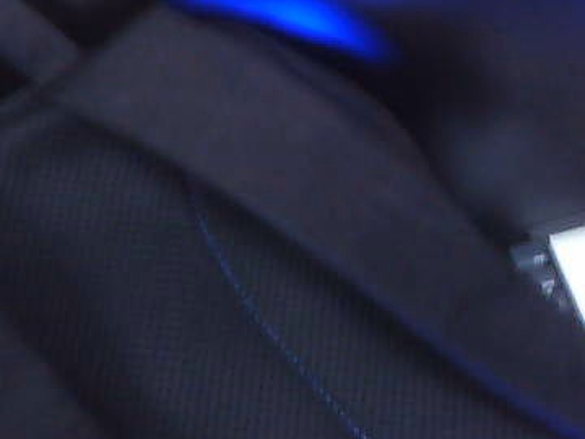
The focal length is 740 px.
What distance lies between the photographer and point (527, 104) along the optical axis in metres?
0.415

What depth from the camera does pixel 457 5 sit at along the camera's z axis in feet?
1.151

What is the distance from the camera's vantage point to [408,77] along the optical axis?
38.0 cm

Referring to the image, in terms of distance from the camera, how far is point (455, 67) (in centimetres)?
38.1

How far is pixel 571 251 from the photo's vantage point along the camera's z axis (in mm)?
593

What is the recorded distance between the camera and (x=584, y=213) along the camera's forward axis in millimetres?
513

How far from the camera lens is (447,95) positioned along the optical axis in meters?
0.397

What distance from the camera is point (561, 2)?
363 mm

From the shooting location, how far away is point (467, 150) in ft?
1.432
